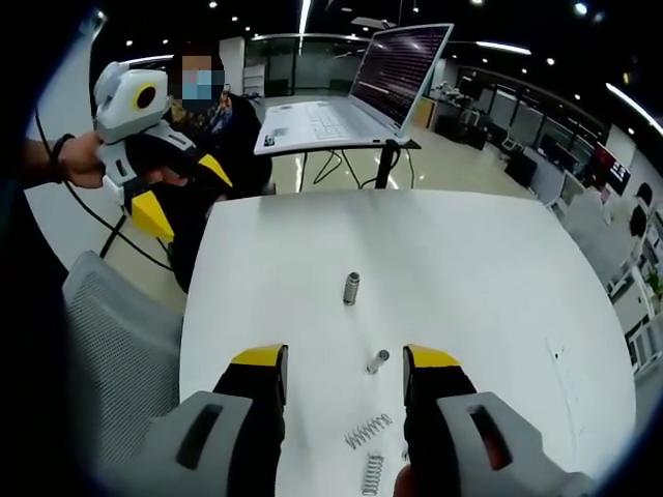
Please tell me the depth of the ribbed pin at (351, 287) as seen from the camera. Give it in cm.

Approx. 25.1 cm.

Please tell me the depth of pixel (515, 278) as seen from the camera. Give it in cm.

Approx. 33.8 cm.

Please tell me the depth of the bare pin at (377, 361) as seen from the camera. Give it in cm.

Approx. 19.0 cm.

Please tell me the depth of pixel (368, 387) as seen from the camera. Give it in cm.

Approx. 21.1 cm.

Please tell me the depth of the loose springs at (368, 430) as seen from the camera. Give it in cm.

Approx. 17.6 cm.

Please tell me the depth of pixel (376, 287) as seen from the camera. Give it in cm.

Approx. 30.6 cm.

